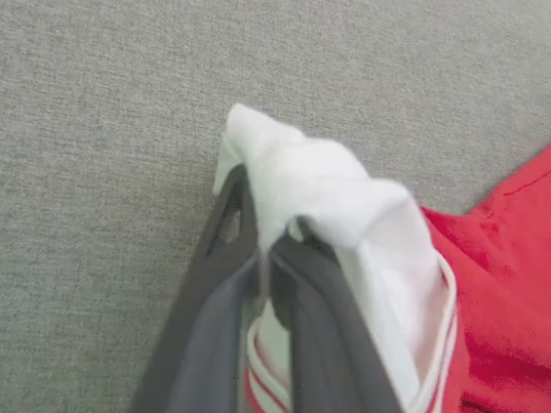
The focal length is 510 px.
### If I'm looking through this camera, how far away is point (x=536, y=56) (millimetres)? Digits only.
331

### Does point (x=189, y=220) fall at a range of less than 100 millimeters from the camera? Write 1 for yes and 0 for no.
0

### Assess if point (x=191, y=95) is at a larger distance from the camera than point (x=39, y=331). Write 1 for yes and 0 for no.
1

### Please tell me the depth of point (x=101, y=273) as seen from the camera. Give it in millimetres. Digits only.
155

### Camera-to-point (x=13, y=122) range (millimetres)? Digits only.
156

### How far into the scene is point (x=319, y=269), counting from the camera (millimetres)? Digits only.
80

